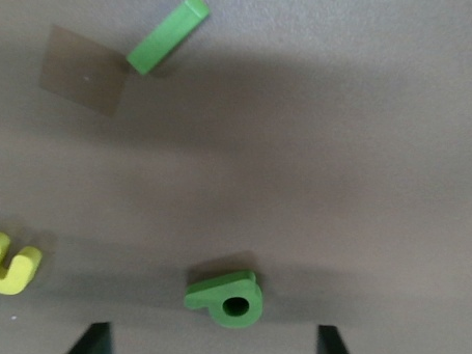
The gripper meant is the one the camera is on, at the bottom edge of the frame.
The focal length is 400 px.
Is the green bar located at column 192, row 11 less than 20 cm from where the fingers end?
Yes
